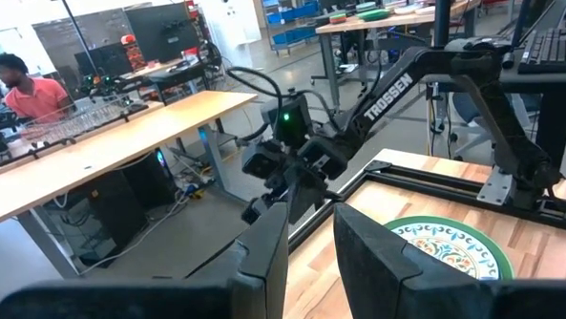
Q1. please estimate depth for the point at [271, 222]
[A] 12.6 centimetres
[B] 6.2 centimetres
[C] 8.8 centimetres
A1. [C]

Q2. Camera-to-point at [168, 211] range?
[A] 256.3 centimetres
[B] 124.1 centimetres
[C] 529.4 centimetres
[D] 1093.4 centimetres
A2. [A]

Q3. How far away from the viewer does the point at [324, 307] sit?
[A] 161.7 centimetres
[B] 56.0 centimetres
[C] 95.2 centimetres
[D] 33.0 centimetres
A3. [B]

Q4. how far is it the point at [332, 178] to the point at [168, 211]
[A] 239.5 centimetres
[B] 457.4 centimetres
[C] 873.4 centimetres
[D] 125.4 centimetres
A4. [A]

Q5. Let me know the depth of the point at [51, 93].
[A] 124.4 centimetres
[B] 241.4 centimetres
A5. [B]

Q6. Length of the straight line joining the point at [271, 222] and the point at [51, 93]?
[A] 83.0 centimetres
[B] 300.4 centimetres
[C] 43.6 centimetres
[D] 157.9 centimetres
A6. [B]

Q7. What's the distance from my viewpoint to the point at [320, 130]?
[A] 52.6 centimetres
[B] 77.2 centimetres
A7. [A]

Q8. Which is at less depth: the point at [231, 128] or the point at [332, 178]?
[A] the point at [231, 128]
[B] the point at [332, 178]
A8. [B]

